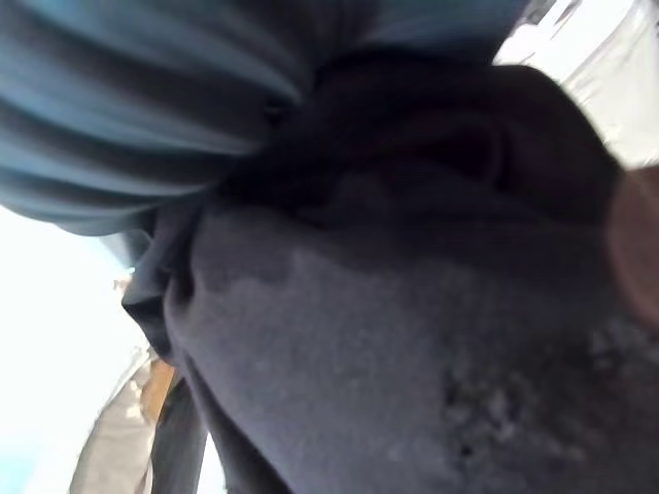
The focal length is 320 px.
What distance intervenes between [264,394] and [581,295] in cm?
5.9

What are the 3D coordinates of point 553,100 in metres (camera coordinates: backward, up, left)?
(-0.066, 0.033, -0.049)

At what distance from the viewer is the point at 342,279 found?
0.204 ft

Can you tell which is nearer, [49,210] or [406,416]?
[406,416]

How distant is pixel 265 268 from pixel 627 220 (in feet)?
0.219

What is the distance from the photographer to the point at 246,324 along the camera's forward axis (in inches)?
2.77

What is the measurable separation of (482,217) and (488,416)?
0.112 ft

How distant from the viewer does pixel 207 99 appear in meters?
0.060

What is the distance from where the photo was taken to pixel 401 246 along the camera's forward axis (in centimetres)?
6.1

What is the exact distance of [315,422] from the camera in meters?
0.062

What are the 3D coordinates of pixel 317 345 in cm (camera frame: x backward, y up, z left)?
(-6.3, -1.6, -0.1)

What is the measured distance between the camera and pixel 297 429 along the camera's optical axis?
0.064m

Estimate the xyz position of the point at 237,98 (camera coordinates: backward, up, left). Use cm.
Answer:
(-6.3, 3.2, 1.5)

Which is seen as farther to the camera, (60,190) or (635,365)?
(60,190)

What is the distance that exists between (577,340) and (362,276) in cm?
3.5

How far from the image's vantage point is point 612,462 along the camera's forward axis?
1.66 inches

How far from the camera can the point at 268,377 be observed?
6.8 cm

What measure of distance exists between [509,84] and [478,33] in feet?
0.039

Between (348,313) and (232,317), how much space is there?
0.027 m

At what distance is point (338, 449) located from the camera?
2.36 inches

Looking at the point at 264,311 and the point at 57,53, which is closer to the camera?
the point at 57,53
